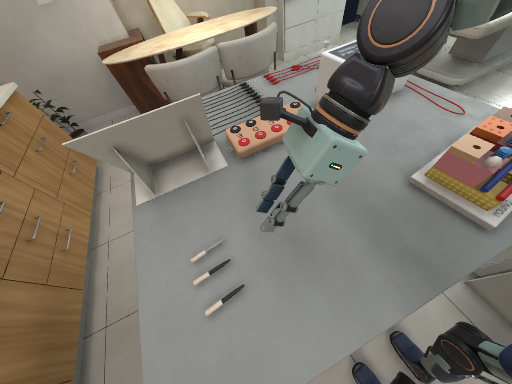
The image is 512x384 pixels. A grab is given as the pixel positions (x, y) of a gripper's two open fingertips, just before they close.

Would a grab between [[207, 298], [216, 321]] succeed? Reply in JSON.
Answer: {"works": true}

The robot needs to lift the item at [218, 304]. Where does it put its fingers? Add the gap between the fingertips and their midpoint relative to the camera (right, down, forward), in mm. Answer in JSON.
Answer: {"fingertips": [[214, 294], [224, 314]], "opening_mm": 40, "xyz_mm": [-70, 213, 346]}

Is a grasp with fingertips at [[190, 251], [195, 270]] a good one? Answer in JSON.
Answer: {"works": true}

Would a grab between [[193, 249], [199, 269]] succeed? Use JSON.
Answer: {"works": true}

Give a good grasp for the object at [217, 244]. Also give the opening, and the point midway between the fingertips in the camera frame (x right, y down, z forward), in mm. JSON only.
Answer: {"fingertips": [[197, 245], [207, 263]], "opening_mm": 49, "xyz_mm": [-119, 139, 405]}

